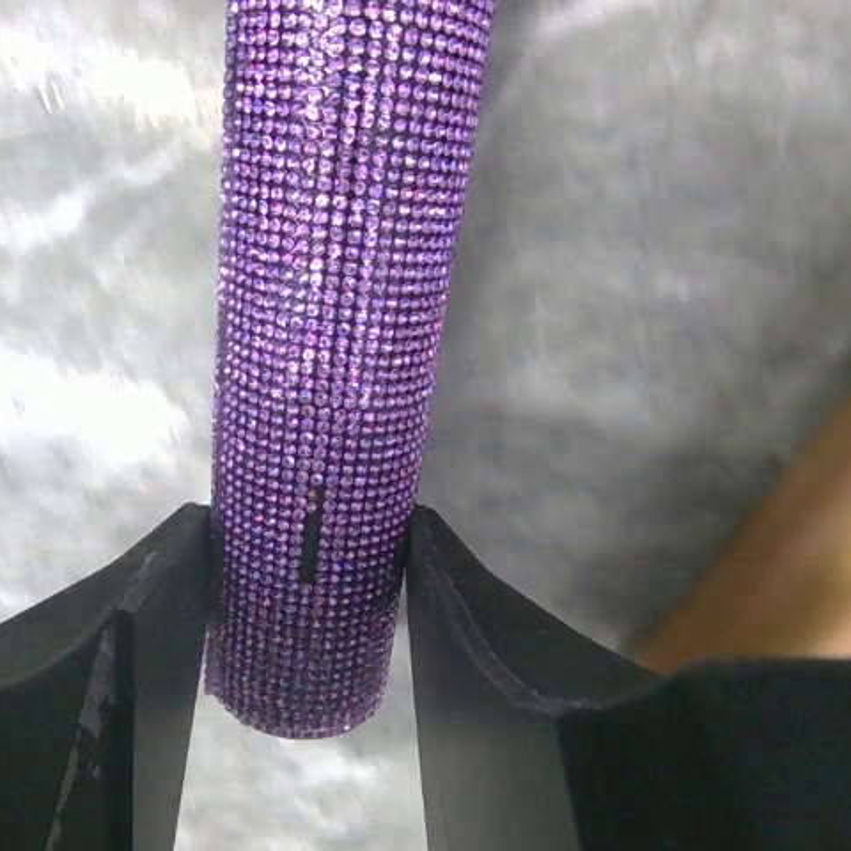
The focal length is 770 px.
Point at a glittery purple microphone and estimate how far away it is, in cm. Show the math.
Location: (343, 337)
Opposite edges: (217, 362), (433, 371)
Span in the image = √((433 − 217)² + (371 − 362)²) = 216 px
True span ≈ 3.4 cm
Distance from the camera = focal length × true span ÷ span in the image = 770 × 3.4 ÷ 216 = 12.1 cm
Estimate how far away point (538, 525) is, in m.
0.164
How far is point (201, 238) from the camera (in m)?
0.151
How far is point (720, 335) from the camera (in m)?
0.149
